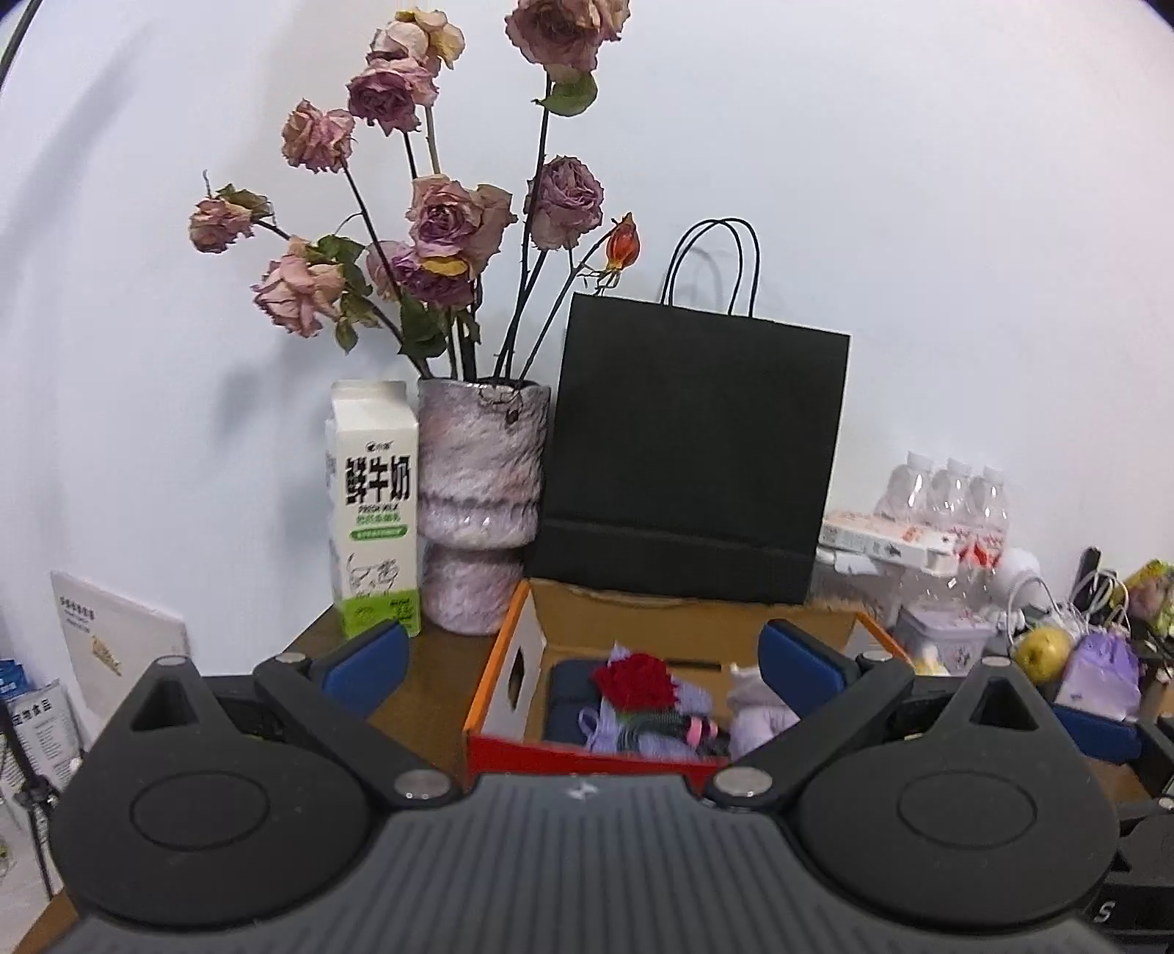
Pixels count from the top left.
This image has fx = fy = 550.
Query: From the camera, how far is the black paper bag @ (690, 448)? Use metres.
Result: ~0.469 metres
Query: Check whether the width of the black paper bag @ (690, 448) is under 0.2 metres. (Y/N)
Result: N
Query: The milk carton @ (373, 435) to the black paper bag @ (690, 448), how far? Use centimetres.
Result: ~27.0 centimetres
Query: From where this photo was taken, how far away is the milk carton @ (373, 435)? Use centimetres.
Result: ~43.0 centimetres
